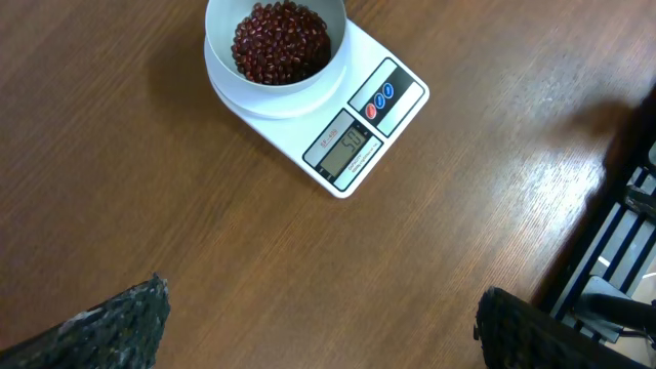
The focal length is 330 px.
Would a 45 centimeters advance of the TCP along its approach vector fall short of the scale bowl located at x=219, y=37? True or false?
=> false
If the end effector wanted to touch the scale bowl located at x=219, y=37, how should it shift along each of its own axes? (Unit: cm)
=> 9.7 to the left, 6.1 up, 25.2 forward
